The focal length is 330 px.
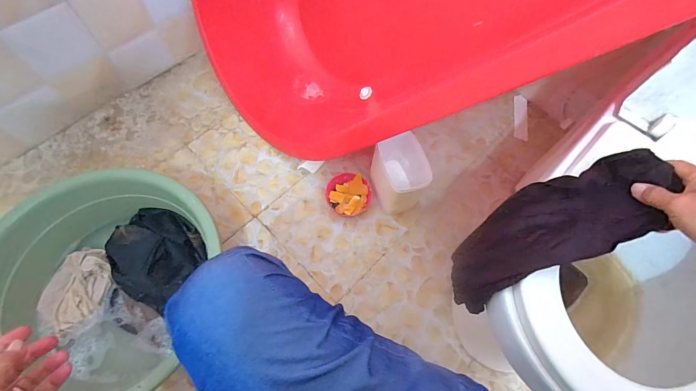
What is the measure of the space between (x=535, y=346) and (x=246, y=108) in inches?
34.97

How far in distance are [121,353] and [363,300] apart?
1.693 ft

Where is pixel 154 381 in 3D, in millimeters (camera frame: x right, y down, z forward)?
(-327, 315, 558)

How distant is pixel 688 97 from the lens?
1.516 ft

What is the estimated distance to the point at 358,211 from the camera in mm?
857

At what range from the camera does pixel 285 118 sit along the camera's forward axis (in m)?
0.96

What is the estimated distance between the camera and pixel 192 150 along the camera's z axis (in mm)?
917

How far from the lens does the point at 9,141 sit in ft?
3.35

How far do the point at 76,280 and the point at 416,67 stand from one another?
928mm

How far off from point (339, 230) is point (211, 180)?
0.37 m

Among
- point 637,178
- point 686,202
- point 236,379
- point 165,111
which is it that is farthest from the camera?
point 165,111

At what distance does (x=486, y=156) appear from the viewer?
0.94 meters

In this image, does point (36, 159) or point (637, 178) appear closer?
point (637, 178)

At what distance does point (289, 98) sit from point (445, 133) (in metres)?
0.48

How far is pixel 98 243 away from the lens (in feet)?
2.61

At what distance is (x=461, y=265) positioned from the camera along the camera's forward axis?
470mm

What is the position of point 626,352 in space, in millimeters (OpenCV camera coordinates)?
(450, 254, 533)

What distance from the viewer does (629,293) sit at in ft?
1.90

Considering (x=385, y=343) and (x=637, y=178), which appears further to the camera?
(x=637, y=178)

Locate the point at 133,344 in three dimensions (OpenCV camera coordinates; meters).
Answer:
(-0.445, 0.310, 0.685)

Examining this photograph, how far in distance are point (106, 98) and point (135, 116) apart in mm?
89

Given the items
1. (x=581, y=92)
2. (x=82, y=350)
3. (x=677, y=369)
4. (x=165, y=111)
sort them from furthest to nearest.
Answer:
(x=165, y=111) > (x=581, y=92) > (x=82, y=350) > (x=677, y=369)

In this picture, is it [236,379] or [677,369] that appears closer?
[236,379]
